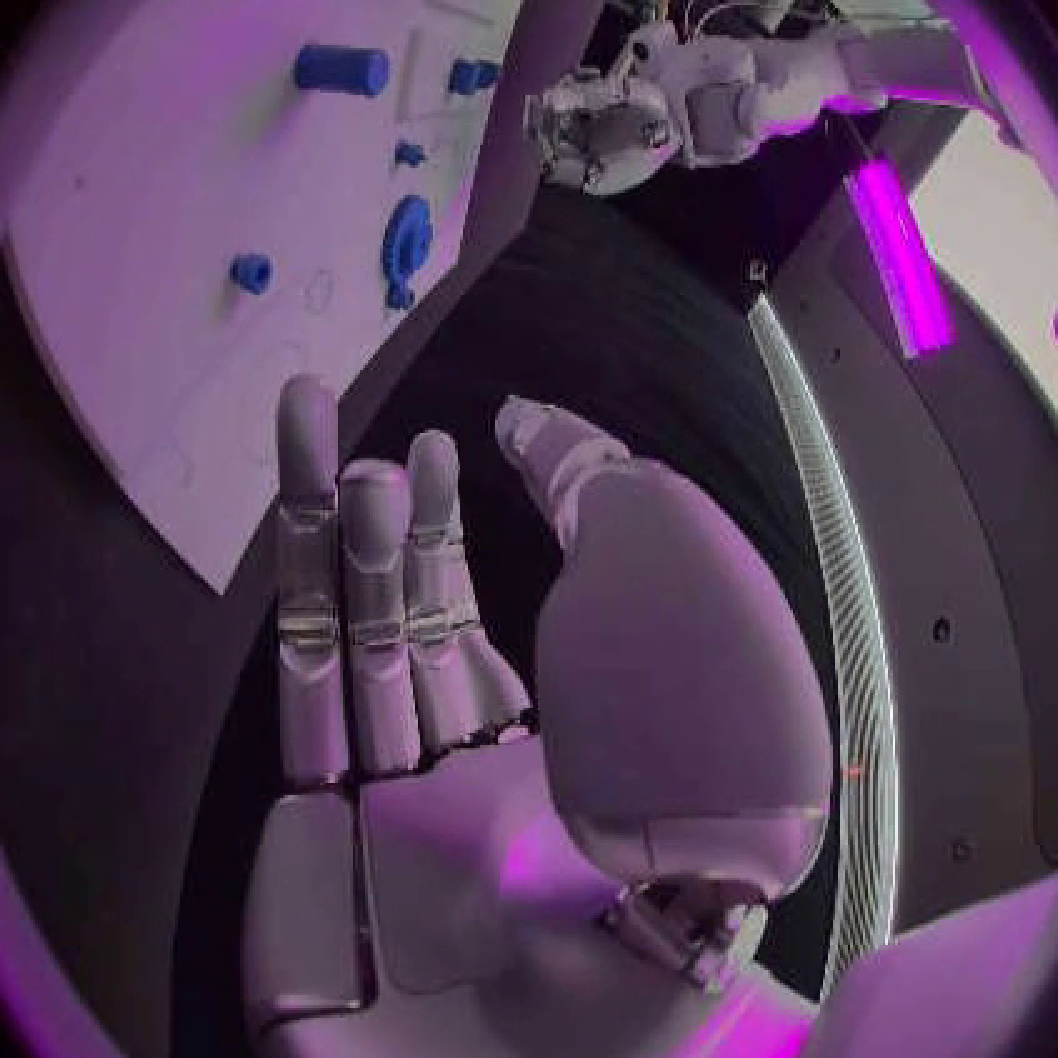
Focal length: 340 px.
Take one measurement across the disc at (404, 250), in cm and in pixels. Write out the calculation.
Actual size: about 8.1 cm
Edge pixels: (395, 309), (414, 196)
Apparent size = sqrt((414 - 395)^2 + (309 - 196)^2) = 115 px
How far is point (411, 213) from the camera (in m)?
0.202
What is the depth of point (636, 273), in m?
1.631
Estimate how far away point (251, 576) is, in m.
0.210
